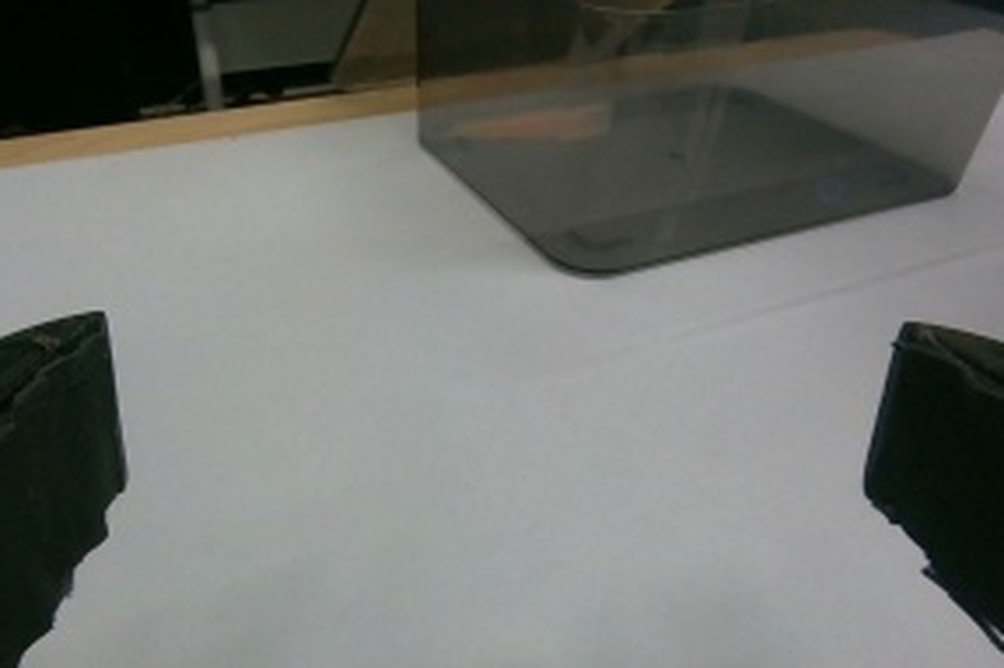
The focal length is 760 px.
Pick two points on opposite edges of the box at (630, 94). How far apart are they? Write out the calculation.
Physical size ≈ 25.5 cm
Edge pixels: (421, 94), (998, 94)
Size in the image = 998 - 421 = 577 px
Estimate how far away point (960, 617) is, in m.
0.18
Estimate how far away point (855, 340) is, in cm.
26.4
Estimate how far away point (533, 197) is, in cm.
30.0
